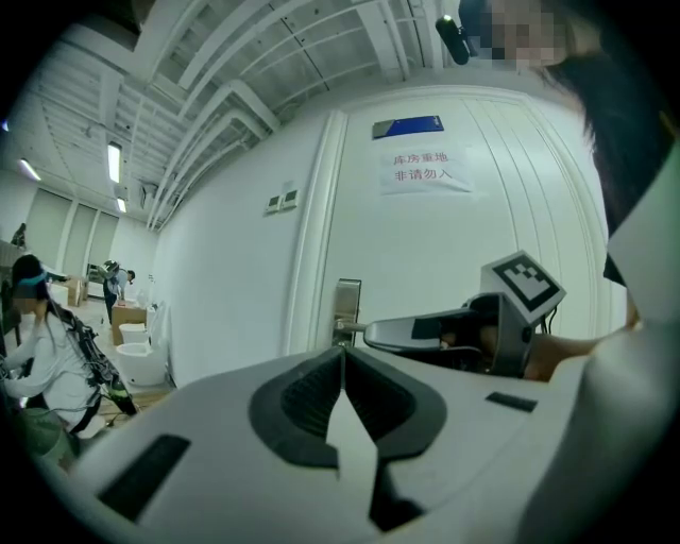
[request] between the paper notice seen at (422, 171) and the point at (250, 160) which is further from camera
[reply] point at (250, 160)
